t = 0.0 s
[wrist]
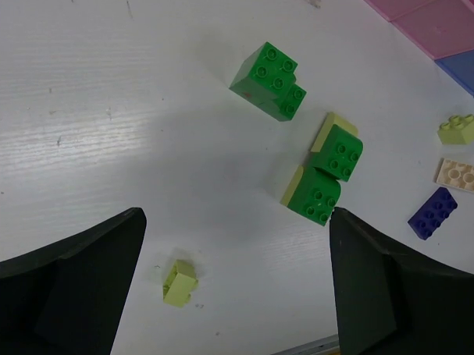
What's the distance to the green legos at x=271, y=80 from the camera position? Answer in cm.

24 centimeters.

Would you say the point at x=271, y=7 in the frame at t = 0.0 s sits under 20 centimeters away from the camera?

No.

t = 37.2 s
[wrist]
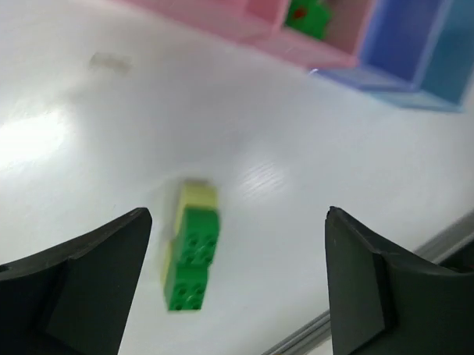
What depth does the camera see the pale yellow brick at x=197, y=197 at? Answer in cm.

28 centimeters.

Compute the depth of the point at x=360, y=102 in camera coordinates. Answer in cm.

34 centimeters.

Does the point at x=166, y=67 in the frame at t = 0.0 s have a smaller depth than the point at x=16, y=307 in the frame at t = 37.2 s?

No.

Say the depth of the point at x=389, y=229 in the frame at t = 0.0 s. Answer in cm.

37 centimeters.

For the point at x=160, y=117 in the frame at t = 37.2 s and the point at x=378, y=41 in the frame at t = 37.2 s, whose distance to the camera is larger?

The point at x=378, y=41 in the frame at t = 37.2 s.

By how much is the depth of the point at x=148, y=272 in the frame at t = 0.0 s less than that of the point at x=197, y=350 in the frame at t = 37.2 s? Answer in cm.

5 centimeters.

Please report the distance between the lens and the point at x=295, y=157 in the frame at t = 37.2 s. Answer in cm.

33 centimeters.

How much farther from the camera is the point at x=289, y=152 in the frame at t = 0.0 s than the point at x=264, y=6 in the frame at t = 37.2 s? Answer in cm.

9 centimeters.

